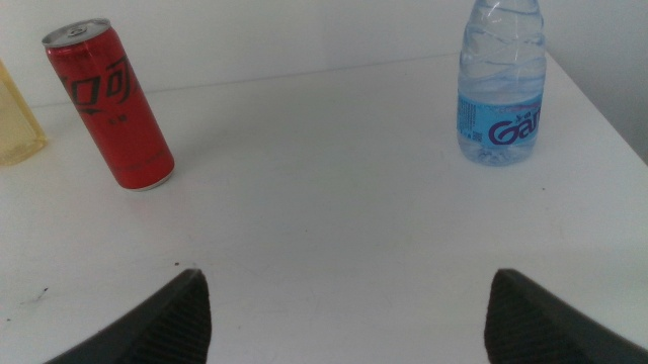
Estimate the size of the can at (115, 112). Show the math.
Physical size ≈ 15.2 cm
Opposite edges: (71, 24), (152, 185)
Apparent size = √((152 - 71)² + (185 - 24)²) = 180 px
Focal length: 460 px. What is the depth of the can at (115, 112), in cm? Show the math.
Depth = focal length · physical size / apparent size = 460 · 15.2 / 180 = 38.8 cm
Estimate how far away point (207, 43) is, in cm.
59.9
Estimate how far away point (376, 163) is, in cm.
42.3
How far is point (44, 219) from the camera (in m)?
0.42
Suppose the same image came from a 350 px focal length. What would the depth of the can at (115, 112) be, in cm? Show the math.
Depth = focal length · physical size / apparent size = 350 · 15.2 / 180 = 29.6 cm
